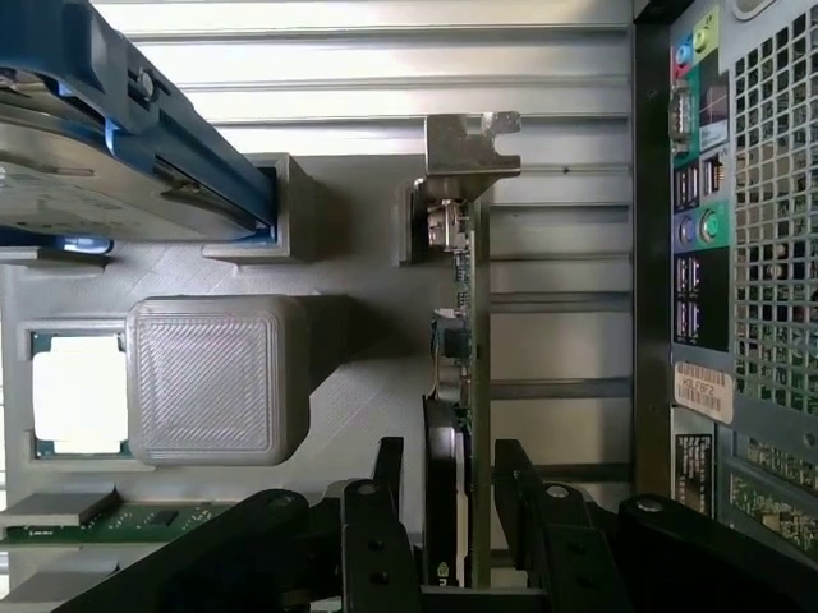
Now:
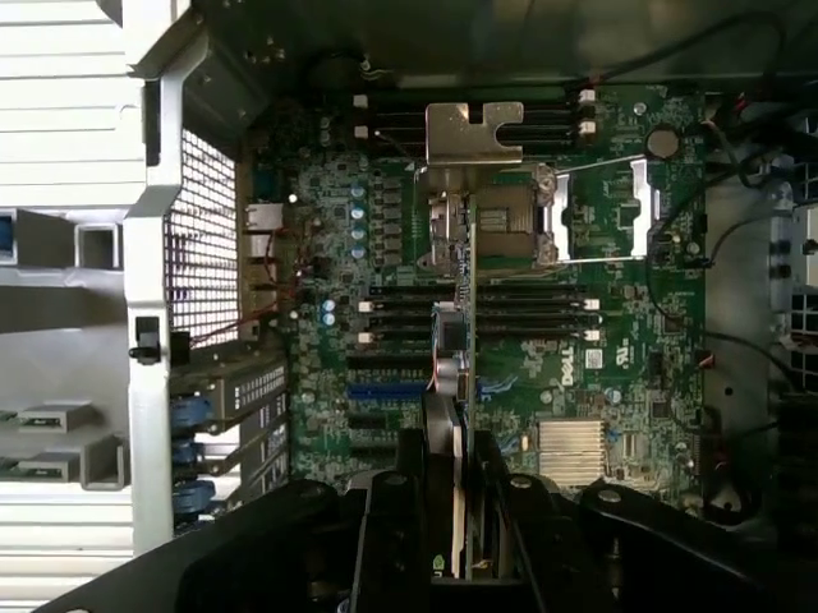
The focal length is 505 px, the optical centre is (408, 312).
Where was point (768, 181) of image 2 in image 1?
out of view
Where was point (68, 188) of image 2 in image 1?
[312, 129]
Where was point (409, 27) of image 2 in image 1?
out of view
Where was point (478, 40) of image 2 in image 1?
out of view
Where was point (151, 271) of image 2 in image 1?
out of view
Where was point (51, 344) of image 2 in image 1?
hidden
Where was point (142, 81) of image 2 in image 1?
out of view
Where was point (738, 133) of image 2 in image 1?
out of view
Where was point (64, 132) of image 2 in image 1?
[306, 35]
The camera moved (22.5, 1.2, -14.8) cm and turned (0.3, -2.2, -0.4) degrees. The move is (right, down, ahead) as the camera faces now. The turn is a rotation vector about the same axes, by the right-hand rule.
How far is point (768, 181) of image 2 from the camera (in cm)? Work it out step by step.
Same point in image 1: out of view, so can't triangulate
Estimated depth ≈ 34.4 cm
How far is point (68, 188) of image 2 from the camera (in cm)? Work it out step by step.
Same point in image 1: (312, 129)
Lens distortion: small
With the camera's turn undone = (312, 129) rotated by (-0.3, 2.2, 0.4) degrees = (333, 133)
Parallax in x = 333 - 68 = 265 px
Pixels from centre = 333 - 408 = -75 px
Depth = (focal length · move right - pixels from centre · move ahead) / parallax = (505 · 22.5 - (-75) · (-14.8)) / 265 = (11362.5 - 1110) / 265 = 10252.5 / 265 = 38.7 cm
